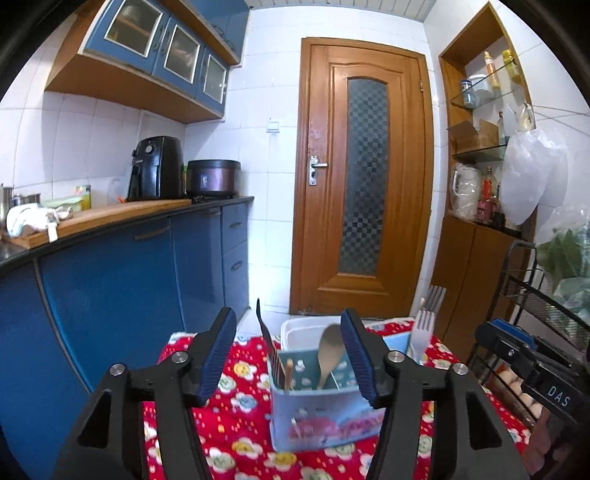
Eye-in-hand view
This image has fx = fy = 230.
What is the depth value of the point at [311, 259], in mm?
about 1448 millimeters

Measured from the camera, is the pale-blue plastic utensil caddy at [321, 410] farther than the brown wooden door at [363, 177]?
no

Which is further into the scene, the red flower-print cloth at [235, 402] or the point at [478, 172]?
the point at [478, 172]

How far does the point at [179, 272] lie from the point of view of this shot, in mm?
about 730 millimeters

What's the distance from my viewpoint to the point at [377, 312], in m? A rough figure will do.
about 1.47 meters

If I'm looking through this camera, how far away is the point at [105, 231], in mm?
about 376 millimeters

